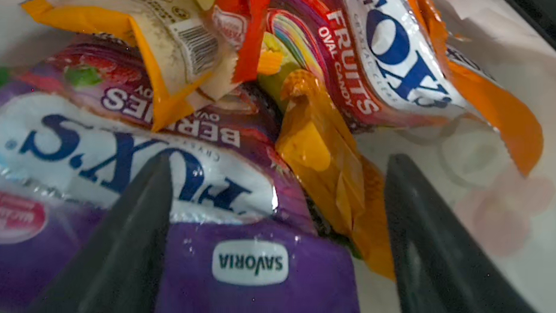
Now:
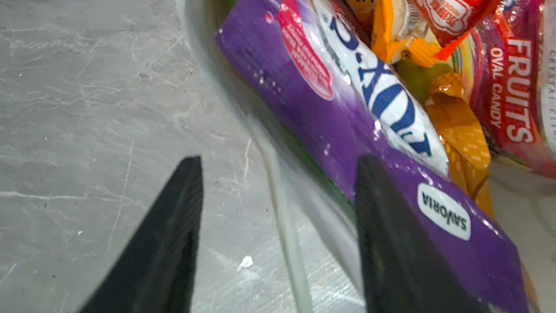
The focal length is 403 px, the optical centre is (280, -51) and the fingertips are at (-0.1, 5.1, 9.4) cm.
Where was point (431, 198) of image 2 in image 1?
[232, 255]
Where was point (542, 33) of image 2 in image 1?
out of view
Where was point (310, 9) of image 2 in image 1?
out of view
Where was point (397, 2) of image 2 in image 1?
[164, 49]
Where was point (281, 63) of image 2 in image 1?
out of view
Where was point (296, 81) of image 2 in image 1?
out of view
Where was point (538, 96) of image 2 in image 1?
[362, 64]
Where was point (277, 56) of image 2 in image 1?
out of view
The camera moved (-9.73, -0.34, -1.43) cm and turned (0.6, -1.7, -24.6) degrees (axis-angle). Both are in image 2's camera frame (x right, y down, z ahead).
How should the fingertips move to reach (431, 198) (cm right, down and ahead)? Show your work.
Match in image 1: (232, 255)
Lens distortion: small
With the camera's turn undone = (232, 255) rotated by (-0.6, 1.7, 24.6) degrees = (120, 214)
Shift in x = 120 - 431 = -311 px
Pixels from centre = 120 - 280 = -160 px
Depth = (focal length * move right - pixels from centre * move ahead) / shift = (403 * (-9.73) - (-160) * (-1.43)) / (-311) = (-3921.19 - 228.8) / (-311) = -4149.99 / (-311) = 13.3 cm
Right of the camera ≈ 5.0 cm
Down from the camera ≈ 7.7 cm
From the fingertips = (right, down, depth) - fingertips = (5.0, 7.7, 13.3) - (-0.1, 5.1, 9.4) = (5.1, 2.6, 3.9) cm
Between the fingers? no
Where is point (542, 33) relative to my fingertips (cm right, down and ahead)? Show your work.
Match in image 1: out of view, so can't triangulate
Depth by eye ≈ 17.8 cm
Right of the camera ≈ 11.6 cm
Down from the camera ≈ 3.5 cm
From the fingertips = (right, down, depth) - fingertips = (11.6, 3.5, 17.8) - (-0.1, 5.1, 9.4) = (11.7, -1.6, 8.4) cm
Between the fingers? no
